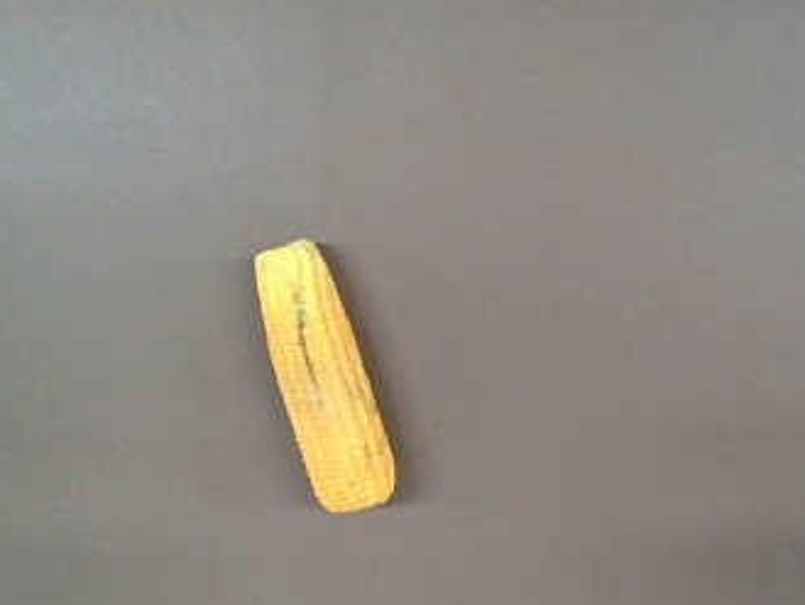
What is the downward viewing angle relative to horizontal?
82 deg
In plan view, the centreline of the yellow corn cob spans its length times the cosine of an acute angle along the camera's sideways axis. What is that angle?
72 deg
